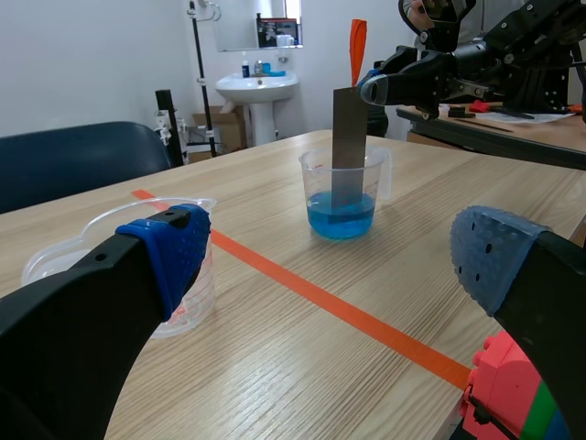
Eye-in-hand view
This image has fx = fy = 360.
(1) For this image, determine the depth of the spot at (44,226). In cm, please. Just the number.
Solution: 46.3
(2) Distance of the spot at (319,104) from camera < 100 cm?
Solution: Nope.
(3) Which is closer to the camera if you compare the spot at (541,137) and the spot at (564,14)?
Solution: spot at (564,14)
(4) What's the distance from my viewpoint to the spot at (87,107)? In cm, please. Just the number.
Solution: 189.7
(5) Say how far the spot at (87,107) is from the spot at (34,190). In cm, please. Just the number.
Solution: 152.4
(6) The spot at (160,261) — depth? In cm, please. Just the number.
Solution: 9.3
